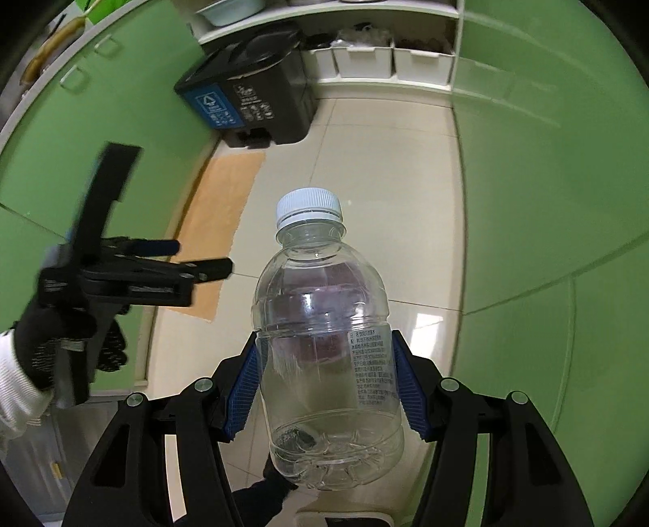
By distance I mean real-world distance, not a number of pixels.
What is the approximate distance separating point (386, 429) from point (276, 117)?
844 millimetres

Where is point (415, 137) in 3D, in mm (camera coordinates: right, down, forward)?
(296, -467, 709)

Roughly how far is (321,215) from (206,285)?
2.372 feet

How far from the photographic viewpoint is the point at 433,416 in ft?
0.210

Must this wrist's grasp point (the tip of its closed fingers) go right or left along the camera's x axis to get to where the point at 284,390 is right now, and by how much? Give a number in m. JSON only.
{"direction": "left", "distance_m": 0.018}

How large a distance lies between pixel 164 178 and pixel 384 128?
77.9 cm

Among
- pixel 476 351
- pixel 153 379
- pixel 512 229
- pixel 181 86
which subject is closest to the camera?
pixel 512 229

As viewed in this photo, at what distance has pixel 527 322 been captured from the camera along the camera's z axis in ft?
0.757

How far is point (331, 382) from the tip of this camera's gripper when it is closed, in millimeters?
43

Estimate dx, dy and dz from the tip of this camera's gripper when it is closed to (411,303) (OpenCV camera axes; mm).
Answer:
(208, 34, 463)

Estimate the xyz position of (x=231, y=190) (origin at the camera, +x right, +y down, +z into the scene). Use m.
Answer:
(-0.335, -0.297, 0.791)

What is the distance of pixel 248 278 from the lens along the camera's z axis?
696mm

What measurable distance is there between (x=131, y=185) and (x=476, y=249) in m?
0.946

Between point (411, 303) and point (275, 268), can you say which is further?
point (411, 303)

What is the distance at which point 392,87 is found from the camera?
2.373 ft

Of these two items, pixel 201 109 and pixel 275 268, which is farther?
pixel 201 109

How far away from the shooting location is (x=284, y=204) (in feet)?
0.370

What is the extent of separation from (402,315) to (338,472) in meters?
0.547

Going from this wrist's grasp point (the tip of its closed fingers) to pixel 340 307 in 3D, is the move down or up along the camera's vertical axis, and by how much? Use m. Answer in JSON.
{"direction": "up", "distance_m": 0.025}

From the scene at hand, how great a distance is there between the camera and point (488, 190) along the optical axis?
0.403 m

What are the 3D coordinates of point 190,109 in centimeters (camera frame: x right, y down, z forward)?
(-50.7, -61.3, 66.0)

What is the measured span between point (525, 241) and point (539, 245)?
0.127ft

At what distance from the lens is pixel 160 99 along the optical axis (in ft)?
1.686

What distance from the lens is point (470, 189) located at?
54.0 cm

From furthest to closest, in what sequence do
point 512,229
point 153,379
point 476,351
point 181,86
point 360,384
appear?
point 153,379 > point 181,86 > point 476,351 > point 512,229 > point 360,384

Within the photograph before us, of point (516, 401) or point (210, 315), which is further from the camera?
point (210, 315)

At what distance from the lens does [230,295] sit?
2.280ft
